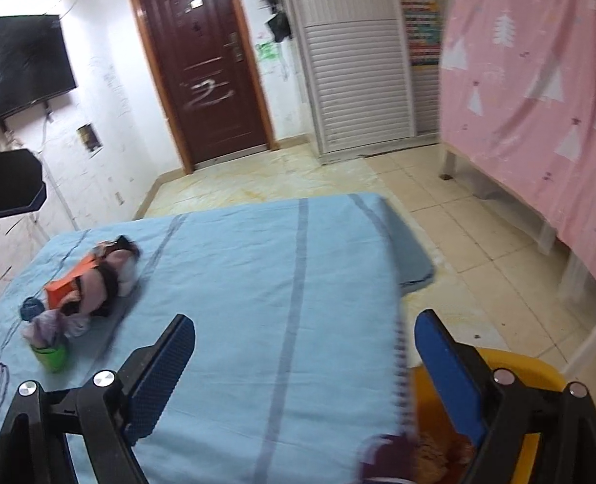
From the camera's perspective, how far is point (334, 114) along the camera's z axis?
1979 millimetres

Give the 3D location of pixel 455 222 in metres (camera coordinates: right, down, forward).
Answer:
(0.809, -0.095, 1.390)

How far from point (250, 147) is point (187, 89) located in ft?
2.667

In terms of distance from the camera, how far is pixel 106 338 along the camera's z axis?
0.738 feet

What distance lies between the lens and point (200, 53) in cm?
208.1

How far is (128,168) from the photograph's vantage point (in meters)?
2.072

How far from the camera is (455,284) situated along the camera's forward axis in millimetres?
1106

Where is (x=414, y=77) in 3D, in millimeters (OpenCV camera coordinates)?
(872, -1232, 1882)

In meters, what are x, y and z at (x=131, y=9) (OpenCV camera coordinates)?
(-1.416, -1.951, 1.650)

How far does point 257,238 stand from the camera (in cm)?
30.1

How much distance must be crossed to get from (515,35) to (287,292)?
1.438 metres

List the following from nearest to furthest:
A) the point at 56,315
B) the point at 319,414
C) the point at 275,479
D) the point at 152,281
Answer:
the point at 275,479
the point at 319,414
the point at 56,315
the point at 152,281

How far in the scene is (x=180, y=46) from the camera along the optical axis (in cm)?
200.4

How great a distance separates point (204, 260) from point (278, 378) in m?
0.155

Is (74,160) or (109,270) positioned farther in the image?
(74,160)

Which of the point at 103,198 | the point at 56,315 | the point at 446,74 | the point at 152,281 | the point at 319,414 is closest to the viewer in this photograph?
the point at 319,414

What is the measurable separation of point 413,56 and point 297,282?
88.33 inches

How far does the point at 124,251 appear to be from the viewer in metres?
0.269

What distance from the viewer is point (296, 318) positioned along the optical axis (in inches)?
8.40

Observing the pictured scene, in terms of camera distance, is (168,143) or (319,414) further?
(168,143)

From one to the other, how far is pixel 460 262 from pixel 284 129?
6.543 feet

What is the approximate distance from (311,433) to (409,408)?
0.189 ft

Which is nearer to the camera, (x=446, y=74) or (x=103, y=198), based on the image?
(x=446, y=74)
